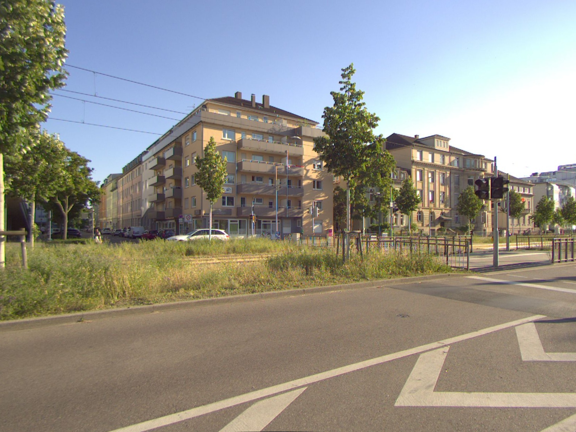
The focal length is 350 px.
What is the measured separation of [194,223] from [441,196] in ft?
165

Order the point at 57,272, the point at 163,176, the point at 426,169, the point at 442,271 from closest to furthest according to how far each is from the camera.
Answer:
the point at 57,272, the point at 442,271, the point at 163,176, the point at 426,169

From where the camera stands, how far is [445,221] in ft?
235

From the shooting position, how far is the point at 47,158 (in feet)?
55.2

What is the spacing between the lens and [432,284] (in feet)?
27.9

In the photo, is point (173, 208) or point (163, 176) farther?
point (163, 176)

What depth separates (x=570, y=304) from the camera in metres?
6.65

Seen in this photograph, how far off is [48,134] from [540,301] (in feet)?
64.2

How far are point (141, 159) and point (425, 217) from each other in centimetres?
5646

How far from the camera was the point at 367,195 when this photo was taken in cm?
5932

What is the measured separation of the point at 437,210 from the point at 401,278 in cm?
6691

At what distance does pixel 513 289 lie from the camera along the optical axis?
7.98 metres

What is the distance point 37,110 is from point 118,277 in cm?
346

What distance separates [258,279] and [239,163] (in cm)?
3809

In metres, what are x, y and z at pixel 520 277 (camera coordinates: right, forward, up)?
(6.44, 9.98, -1.63)

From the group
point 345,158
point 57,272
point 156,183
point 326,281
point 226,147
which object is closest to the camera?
point 57,272

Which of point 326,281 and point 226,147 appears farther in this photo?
point 226,147

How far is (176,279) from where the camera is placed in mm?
8018

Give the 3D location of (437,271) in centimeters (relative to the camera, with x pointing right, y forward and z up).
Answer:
(415, 993, -148)

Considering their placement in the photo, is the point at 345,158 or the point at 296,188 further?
the point at 296,188

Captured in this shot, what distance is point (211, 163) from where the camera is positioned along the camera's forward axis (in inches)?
859

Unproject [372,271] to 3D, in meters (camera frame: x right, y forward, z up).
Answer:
(2.27, 9.63, -1.45)

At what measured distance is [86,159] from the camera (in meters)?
35.7
